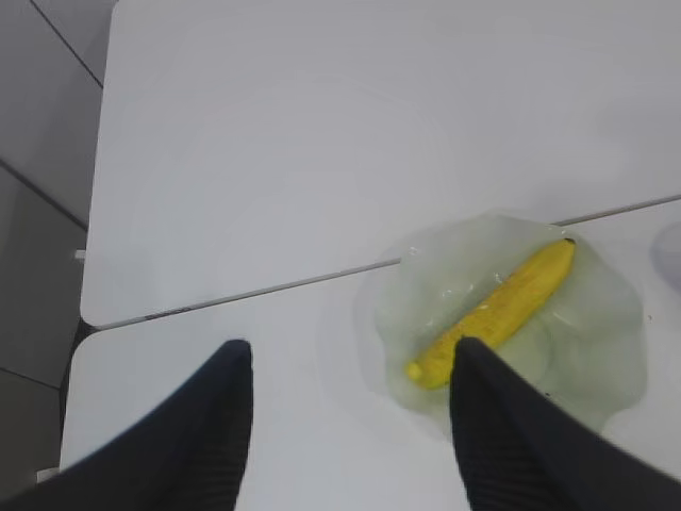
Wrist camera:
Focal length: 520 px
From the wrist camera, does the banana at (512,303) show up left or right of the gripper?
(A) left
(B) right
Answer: (B)
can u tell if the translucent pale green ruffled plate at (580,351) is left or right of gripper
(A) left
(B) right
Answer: (B)
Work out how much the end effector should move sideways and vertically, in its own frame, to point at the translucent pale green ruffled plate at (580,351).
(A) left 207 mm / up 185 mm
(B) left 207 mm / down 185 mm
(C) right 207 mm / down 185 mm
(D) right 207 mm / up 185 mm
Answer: (C)
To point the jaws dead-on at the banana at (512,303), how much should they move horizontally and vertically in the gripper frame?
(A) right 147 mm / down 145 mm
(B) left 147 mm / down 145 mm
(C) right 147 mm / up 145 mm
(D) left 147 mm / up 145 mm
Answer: (A)
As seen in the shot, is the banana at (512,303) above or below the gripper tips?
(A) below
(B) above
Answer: (B)
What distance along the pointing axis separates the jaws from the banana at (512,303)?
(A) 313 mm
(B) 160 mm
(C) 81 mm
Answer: (A)
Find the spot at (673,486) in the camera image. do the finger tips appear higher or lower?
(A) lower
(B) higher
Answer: (B)
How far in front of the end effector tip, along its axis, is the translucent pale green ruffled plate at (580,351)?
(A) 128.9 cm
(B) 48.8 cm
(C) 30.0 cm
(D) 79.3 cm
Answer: (C)
